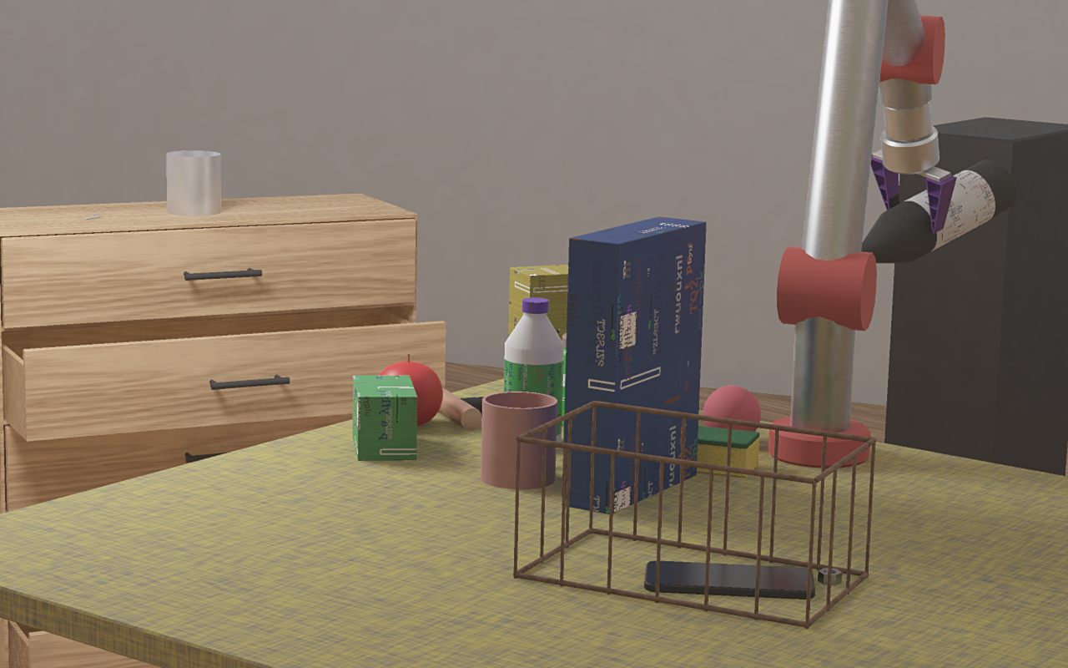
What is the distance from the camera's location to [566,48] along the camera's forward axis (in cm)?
593.3

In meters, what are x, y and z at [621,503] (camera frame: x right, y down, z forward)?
(0.089, 0.173, 2.302)

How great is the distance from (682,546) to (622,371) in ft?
0.656

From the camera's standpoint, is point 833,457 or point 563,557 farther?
point 833,457

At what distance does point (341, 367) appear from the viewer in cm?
361.4

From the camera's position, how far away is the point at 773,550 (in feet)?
7.006

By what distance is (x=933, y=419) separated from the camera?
4.033 meters

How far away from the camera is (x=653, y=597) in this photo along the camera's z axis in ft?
6.593

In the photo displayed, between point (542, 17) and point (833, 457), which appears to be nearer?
point (833, 457)

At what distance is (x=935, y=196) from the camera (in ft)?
9.606

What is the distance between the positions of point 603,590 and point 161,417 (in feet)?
5.265

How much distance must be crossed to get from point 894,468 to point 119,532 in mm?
864

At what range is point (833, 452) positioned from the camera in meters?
2.484

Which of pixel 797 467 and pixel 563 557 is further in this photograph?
pixel 797 467

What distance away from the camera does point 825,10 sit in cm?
568.9

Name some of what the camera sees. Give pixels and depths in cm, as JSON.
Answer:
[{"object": "box", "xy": [633, 354], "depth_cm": 228.6}, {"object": "bottle", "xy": [964, 213], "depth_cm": 300.0}]

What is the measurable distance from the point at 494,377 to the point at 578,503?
12.266 ft

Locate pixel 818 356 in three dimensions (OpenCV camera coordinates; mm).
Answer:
(315, 24, 2488)
